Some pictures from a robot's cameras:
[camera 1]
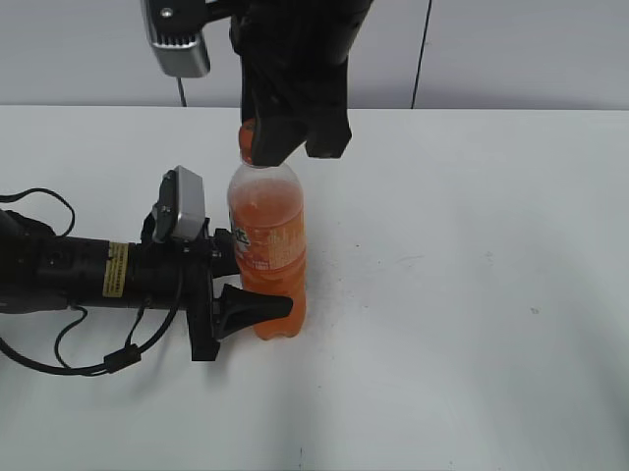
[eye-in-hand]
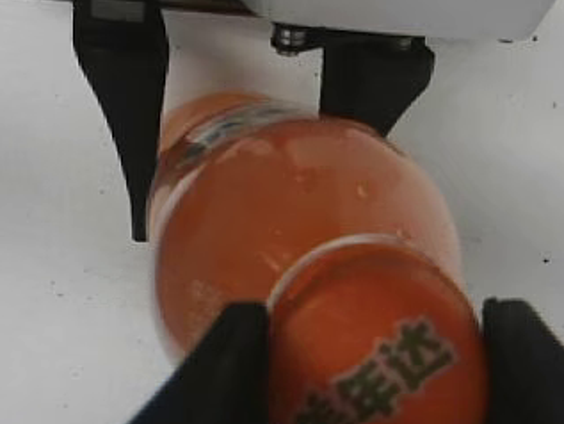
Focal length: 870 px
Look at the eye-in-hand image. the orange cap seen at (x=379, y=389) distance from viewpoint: 11 centimeters
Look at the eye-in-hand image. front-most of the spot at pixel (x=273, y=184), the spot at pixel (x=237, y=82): The spot at pixel (x=273, y=184)
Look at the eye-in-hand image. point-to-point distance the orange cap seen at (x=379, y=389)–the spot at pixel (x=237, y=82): 25 centimeters
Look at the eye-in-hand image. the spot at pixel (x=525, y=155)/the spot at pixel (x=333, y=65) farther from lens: The spot at pixel (x=525, y=155)
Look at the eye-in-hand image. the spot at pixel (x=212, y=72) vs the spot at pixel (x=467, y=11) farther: The spot at pixel (x=212, y=72)
